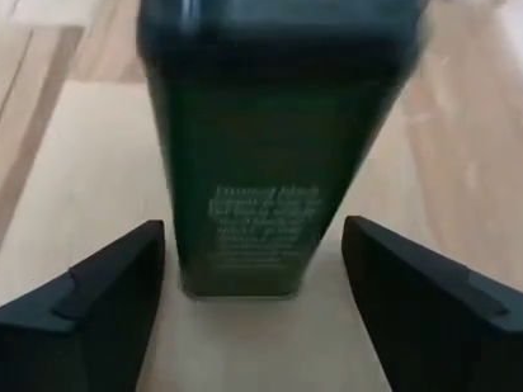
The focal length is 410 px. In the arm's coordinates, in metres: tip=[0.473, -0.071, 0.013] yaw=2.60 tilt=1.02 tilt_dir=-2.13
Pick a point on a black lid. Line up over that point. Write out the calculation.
Black lid: at (272, 6)
Spot straight below the gripper: (258, 239)
Error right in the picture ≈ -0.007 m (as if seen from straight overhead; perspective puts the point's pixel right of the landing spot)
Error up in the picture ≈ -0.010 m (as if seen from straight overhead; perspective puts the point's pixel above the landing spot)
Picture right, in the arm's axes = (cos(yaw), sin(yaw)) = (cos(2.60), sin(2.60)) = (-0.857, 0.516)
Picture up, in the arm's axes = (-sin(yaw), cos(yaw)) = (-0.516, -0.857)
Move = error right × picture right + error up × picture up = -0.007 × (-0.857, 0.516) + (-0.010) × (-0.516, -0.857) = (0.011, 0.005) m
Goal = tip + move = (0.473, -0.071) + (0.011, 0.005) = (0.484, -0.066) m
Distance to move = √(0.011² + 0.005²) = 0.012 m
Already lined up (within 0.02 m)? 0.012 < 0.02, so yes
